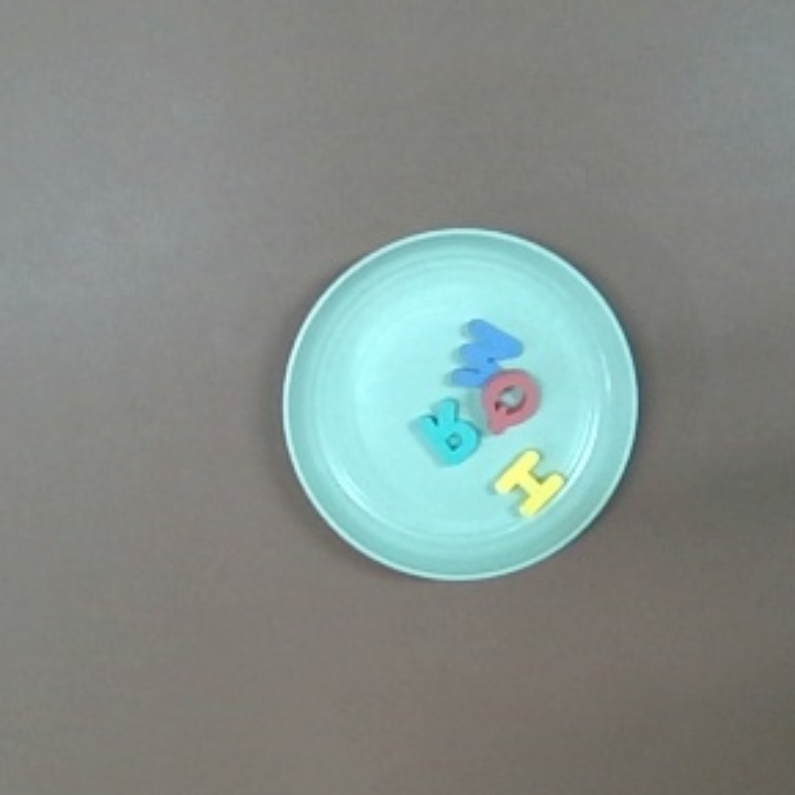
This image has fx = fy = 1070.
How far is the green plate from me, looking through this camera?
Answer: Looks like 0.618 m.
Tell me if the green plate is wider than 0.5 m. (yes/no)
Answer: no
